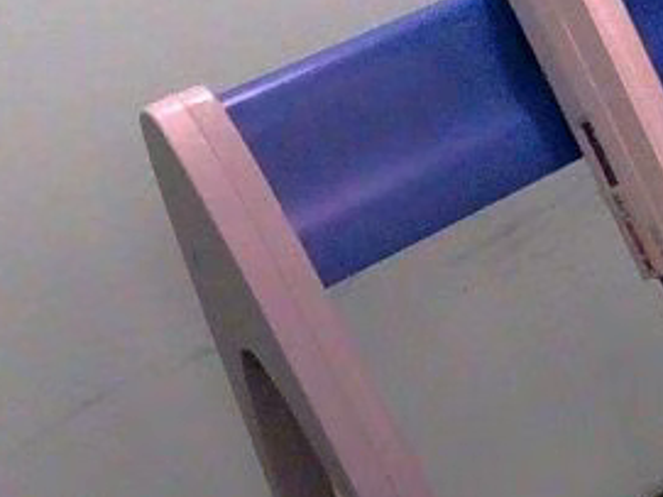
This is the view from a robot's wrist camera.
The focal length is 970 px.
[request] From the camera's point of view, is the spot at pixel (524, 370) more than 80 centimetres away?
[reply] no
